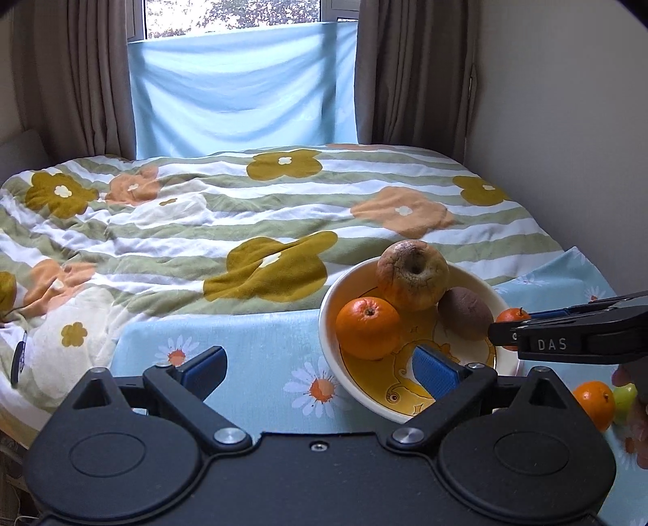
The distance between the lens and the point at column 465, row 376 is 93 millimetres.
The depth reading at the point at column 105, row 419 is 56 millimetres.
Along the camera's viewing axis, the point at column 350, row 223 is 745 millimetres out.
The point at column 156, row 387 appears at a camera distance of 79 millimetres.
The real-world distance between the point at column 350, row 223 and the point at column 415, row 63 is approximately 964 millimetres.
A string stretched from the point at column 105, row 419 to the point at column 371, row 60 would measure 1429 millimetres.
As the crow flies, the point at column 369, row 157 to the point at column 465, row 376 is 1062 millimetres.
